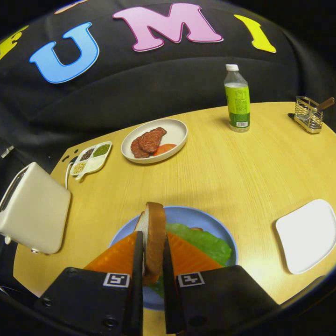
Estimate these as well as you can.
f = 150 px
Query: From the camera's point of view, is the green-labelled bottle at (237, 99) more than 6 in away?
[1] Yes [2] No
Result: [1] Yes
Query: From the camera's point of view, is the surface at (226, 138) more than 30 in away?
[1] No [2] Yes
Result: [1] No
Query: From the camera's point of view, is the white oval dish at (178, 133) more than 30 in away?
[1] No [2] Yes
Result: [1] No
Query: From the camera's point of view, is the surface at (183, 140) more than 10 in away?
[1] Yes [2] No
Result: [1] Yes
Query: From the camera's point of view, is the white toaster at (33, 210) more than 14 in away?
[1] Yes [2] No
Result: [2] No
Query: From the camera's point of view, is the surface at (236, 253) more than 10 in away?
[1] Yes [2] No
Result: [2] No
